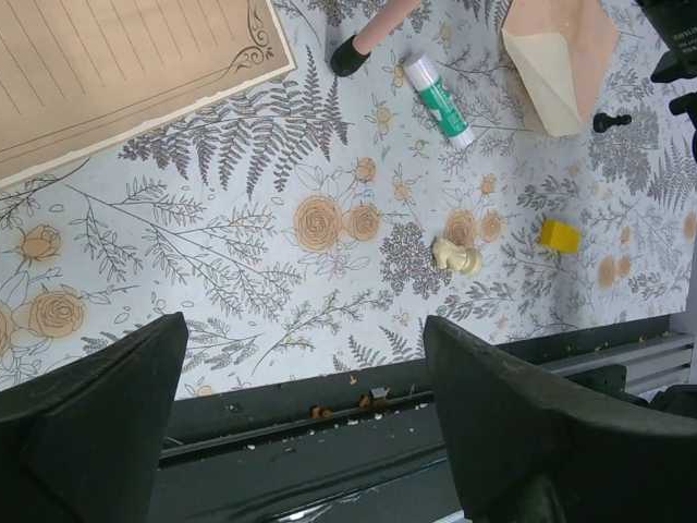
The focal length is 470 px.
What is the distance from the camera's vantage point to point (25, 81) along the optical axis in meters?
0.22

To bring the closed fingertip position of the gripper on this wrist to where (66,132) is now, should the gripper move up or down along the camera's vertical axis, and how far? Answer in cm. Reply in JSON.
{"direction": "up", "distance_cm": 8.8}

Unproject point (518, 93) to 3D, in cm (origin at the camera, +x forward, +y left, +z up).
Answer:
(44.7, -15.6, 15.6)

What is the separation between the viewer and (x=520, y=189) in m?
0.46

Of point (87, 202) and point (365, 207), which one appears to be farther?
point (365, 207)

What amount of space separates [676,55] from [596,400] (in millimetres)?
283

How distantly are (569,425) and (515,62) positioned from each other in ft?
1.40

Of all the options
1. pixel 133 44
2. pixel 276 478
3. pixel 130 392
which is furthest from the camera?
pixel 276 478

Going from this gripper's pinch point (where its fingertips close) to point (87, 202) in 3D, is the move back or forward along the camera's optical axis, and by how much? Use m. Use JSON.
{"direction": "forward", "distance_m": 0.097}

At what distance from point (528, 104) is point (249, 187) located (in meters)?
0.30

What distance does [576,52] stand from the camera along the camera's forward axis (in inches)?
19.28

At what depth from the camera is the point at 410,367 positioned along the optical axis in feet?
1.39

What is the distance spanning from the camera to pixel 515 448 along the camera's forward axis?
3.51 inches

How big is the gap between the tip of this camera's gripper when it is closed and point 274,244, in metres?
0.17

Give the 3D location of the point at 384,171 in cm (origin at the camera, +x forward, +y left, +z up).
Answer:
(36.5, -2.7, 6.9)

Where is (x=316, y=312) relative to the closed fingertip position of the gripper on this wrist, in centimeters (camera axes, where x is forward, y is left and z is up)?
(19.4, 0.9, -1.7)

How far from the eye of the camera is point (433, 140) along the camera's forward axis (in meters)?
0.39

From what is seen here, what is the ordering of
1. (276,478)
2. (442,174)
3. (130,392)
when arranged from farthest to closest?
1. (442,174)
2. (276,478)
3. (130,392)

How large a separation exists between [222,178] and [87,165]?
78 millimetres

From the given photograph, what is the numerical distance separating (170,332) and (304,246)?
0.668ft

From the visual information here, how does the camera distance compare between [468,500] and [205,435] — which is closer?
[468,500]

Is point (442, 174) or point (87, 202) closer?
point (87, 202)

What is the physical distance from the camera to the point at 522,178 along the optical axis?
0.46 metres

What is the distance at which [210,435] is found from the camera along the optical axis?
1.016ft

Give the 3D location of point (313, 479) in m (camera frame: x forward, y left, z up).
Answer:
(0.357, 0.028, -0.168)

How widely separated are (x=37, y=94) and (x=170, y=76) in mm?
71

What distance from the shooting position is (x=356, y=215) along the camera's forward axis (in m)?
0.35
